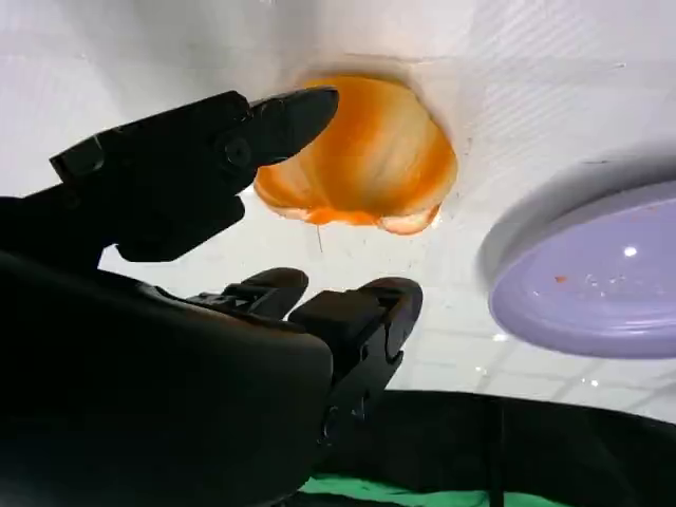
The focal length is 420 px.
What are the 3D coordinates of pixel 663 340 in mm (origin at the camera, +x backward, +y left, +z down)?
(-312, -248, 63)

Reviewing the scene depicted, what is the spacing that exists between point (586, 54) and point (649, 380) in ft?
1.288

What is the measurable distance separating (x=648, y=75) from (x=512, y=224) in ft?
0.332

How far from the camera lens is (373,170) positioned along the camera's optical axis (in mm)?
216

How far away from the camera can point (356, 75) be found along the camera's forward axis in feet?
0.622

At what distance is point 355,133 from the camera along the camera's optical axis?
20.2 cm

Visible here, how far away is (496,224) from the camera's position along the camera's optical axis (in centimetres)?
25.4

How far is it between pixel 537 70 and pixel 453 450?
747 millimetres

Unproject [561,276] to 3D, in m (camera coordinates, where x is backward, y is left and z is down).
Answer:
(-0.281, -0.152, 0.013)

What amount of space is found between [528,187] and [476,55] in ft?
0.276

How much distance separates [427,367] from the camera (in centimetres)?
45.3

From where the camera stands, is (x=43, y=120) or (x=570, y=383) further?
(x=570, y=383)

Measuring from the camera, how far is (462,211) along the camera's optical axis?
250 millimetres

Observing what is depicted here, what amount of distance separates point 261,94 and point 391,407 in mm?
747

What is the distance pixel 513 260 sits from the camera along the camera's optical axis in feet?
0.812

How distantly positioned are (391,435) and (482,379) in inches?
16.30

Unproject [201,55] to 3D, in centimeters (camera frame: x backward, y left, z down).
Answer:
(-19.3, 6.4, -9.5)

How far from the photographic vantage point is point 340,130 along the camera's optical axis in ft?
0.665

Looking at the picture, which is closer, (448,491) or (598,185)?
(598,185)

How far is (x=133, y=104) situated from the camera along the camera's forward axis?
0.221 meters

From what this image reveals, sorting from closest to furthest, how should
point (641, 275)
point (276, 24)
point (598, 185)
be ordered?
point (276, 24) → point (598, 185) → point (641, 275)

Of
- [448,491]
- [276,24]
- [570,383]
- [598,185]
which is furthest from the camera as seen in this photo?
[448,491]

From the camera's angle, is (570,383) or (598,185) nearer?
(598,185)
